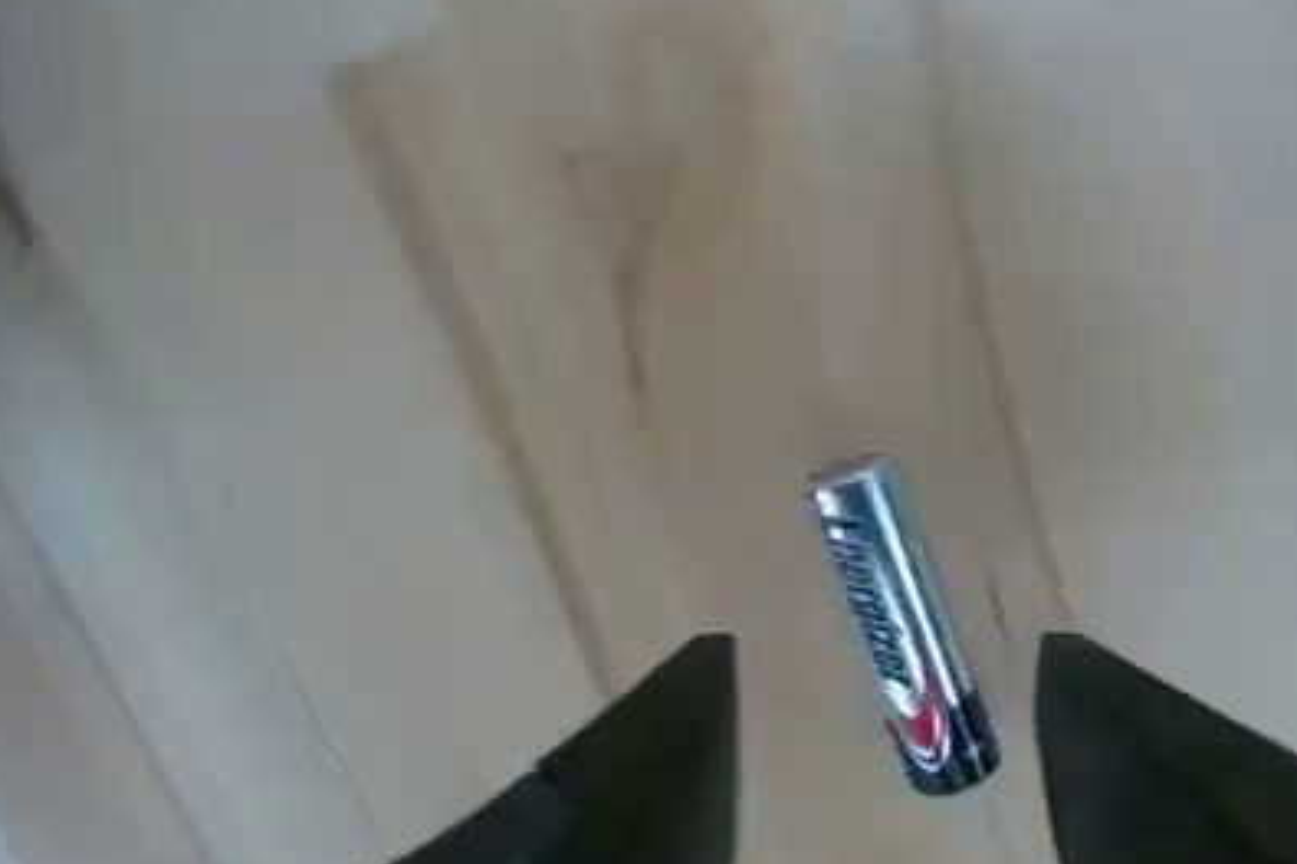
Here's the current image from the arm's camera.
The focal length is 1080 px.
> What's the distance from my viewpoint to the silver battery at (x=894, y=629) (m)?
Looking through the camera, the silver battery at (x=894, y=629) is about 0.155 m away.
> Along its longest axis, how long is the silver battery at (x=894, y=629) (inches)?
Along its longest axis, the silver battery at (x=894, y=629) measures 2.0 in.
